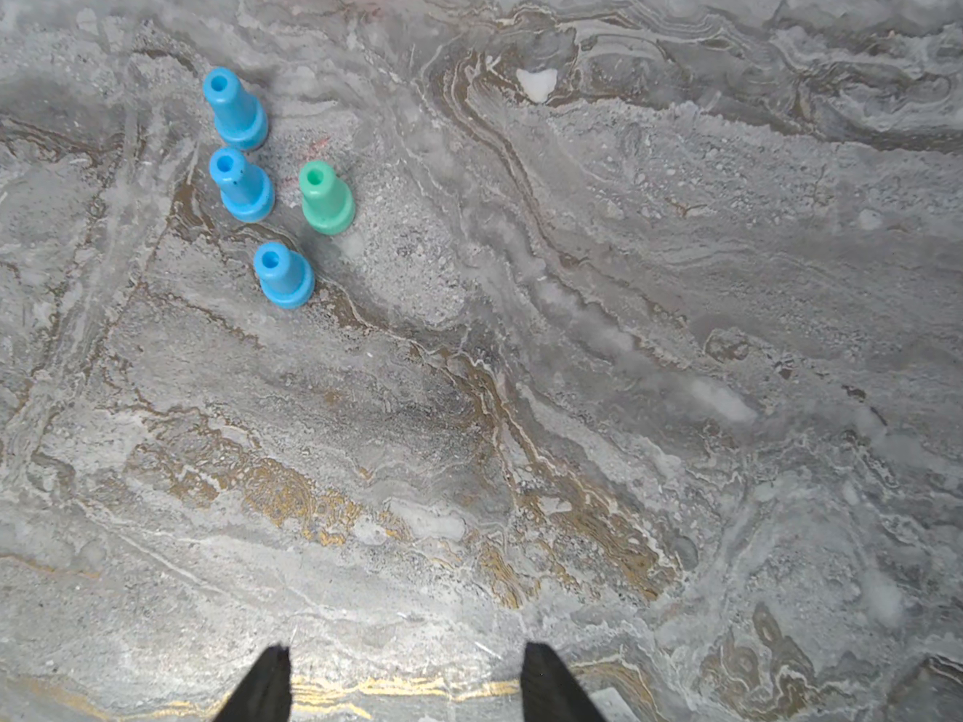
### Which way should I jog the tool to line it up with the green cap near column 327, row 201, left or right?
left

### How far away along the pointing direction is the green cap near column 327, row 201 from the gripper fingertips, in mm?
roughly 179 millimetres

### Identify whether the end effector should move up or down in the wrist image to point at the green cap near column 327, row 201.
up

